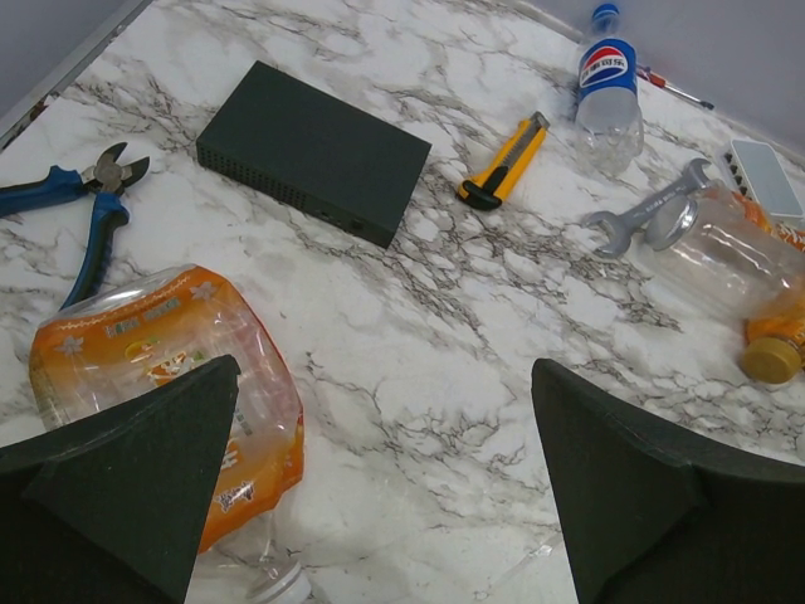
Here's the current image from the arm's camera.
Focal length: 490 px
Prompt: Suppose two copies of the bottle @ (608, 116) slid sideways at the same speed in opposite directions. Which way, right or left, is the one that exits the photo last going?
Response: left

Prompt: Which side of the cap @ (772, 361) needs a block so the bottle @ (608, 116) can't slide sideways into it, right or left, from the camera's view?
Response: left

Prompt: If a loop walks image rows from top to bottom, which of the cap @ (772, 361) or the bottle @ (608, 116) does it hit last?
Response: the cap

